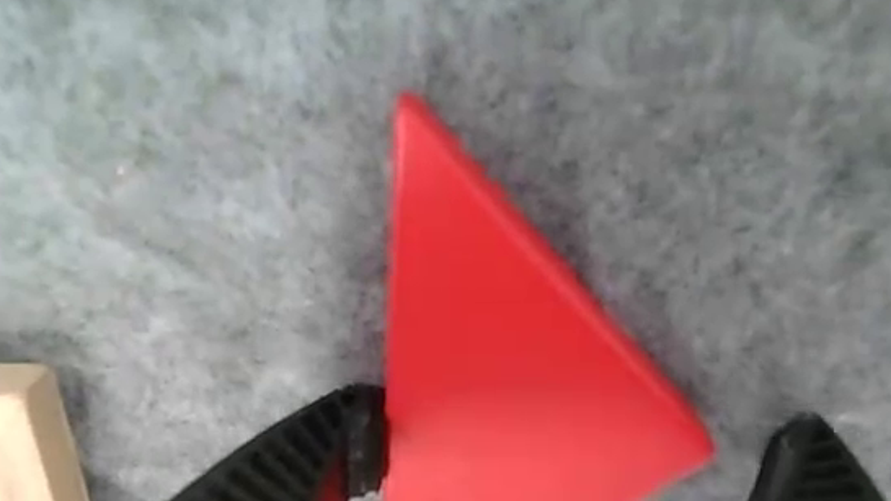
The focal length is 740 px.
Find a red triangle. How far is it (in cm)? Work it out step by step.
Pixel: (537, 423)
Edge pixels: (388, 371), (665, 381)
Size in the image = sqrt((665 - 388)**2 + (381 - 371)**2) = 277 px
True size ~ 3.9 cm
Distance from the camera = focal length * true size / size in the image = 740 * 3.9 / 277 = 10.4 cm
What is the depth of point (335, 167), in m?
0.10
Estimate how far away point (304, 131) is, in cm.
10.0
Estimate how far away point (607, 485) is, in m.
0.11
